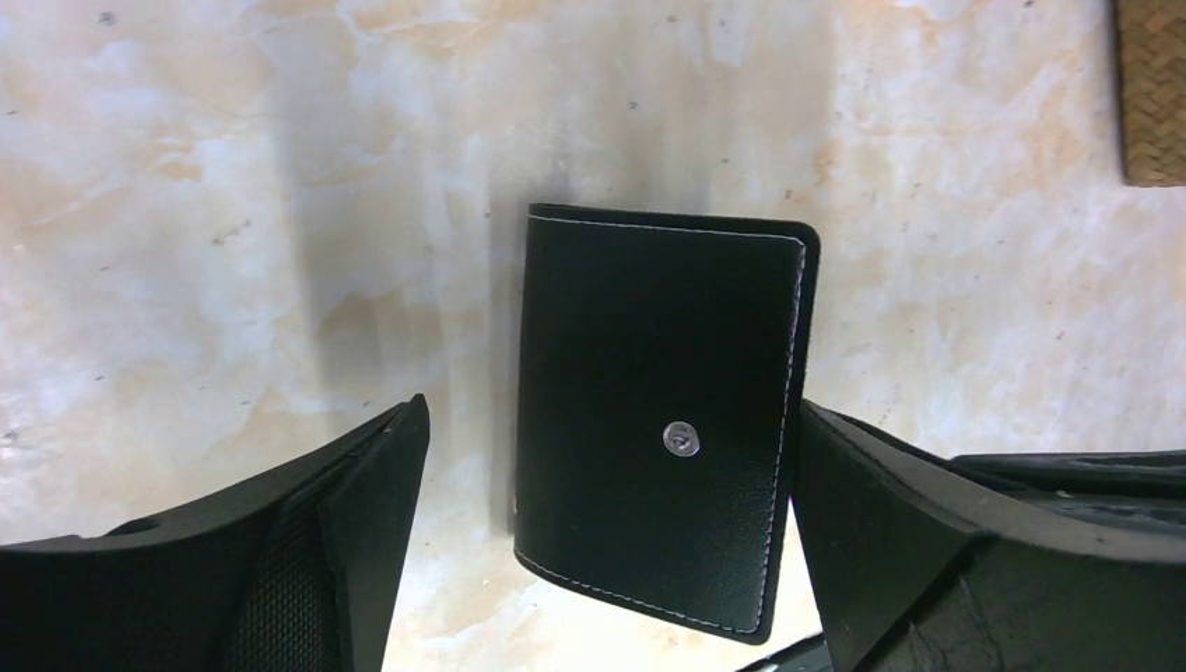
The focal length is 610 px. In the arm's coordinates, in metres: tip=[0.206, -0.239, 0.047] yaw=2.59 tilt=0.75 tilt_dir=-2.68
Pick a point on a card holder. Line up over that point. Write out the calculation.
Card holder: at (669, 294)
Going straight down, the gripper lands at: (601, 413)
Offset right in the picture ~ 0.013 m
Offset up in the picture ~ 0.030 m
Picture right, in the arm's axes = (cos(yaw), sin(yaw)) = (cos(2.59), sin(2.59)) = (-0.852, 0.524)
Picture up, in the arm's axes = (-sin(yaw), cos(yaw)) = (-0.524, -0.852)
Move = offset right * picture right + offset up * picture up = 0.013 * (-0.852, 0.524) + 0.030 * (-0.524, -0.852) = (-0.027, -0.019) m
Goal = tip + move = (0.206, -0.239) + (-0.027, -0.019) = (0.179, -0.258) m
Distance to move = sqrt((-0.027)**2 + (-0.019)**2) = 0.033 m
Lined up before moving (within 0.02 m)? 0.033 >= 0.02, so no
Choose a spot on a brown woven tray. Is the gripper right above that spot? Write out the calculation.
Brown woven tray: at (1158, 168)
Going straight down, the gripper lands at: (601, 413)
Offset right in the picture ~ 0.283 m
Offset up in the picture ~ 0.064 m
Picture right, in the arm's axes = (cos(yaw), sin(yaw)) = (cos(2.59), sin(2.59)) = (-0.852, 0.524)
Picture up, in the arm's axes = (-sin(yaw), cos(yaw)) = (-0.524, -0.852)
Move = offset right * picture right + offset up * picture up = 0.283 * (-0.852, 0.524) + 0.064 * (-0.524, -0.852) = (-0.275, 0.094) m
Goal = tip + move = (0.206, -0.239) + (-0.275, 0.094) = (-0.069, -0.145) m
Distance to move = sqrt((-0.275)**2 + 0.094**2) = 0.291 m
Lined up (within 0.02 m)? 0.291 >= 0.02, so no
